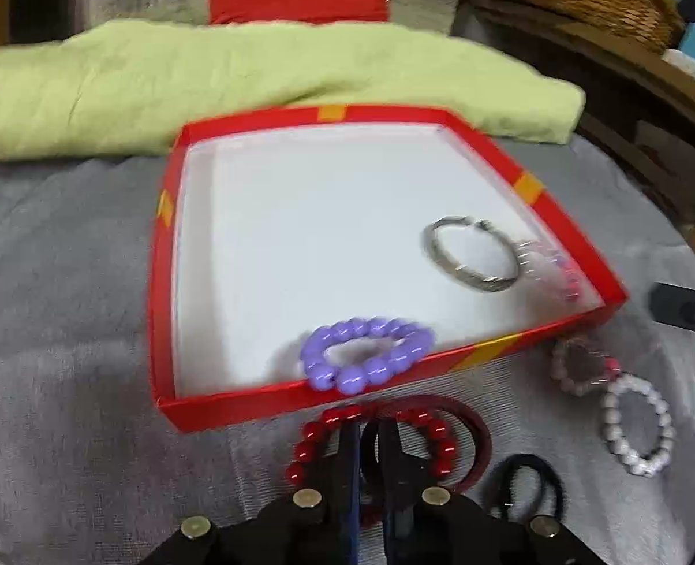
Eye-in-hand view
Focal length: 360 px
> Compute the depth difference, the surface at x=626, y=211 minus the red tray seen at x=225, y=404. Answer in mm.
237 millimeters
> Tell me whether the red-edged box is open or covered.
The red-edged box is open.
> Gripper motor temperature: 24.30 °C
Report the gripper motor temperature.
The gripper motor temperature is 24.30 °C.
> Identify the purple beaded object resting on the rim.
It is a beaded bracelet.
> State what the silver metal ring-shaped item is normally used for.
It is normally worn around the wrist as jewellery.
